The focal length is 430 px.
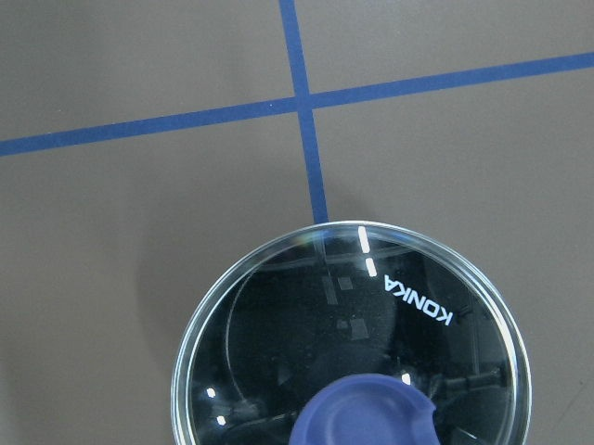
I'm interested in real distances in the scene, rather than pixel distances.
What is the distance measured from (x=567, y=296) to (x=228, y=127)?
0.864 ft

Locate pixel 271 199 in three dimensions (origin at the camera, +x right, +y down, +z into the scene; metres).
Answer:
(-0.017, -0.017, 0.296)

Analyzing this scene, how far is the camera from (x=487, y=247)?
11.76 inches

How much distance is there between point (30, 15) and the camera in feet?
0.944

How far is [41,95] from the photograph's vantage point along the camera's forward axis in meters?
0.290

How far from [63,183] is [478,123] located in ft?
0.939

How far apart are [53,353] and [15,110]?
16.9 cm

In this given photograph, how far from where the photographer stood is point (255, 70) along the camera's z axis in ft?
0.955

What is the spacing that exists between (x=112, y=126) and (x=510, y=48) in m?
0.275

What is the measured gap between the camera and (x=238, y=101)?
0.958 ft

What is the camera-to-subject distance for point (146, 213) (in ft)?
0.969

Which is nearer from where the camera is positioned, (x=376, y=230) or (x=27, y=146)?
(x=376, y=230)

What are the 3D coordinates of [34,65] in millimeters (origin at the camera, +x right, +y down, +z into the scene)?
(-177, -107, 289)

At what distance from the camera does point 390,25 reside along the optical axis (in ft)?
0.953

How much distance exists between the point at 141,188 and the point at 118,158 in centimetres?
2.5

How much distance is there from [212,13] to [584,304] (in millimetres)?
326

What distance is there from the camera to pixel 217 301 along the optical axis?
0.231m

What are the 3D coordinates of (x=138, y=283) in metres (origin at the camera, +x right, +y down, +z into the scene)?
(-0.109, 0.041, 0.297)

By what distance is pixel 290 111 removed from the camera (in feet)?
0.960

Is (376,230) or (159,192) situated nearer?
(376,230)
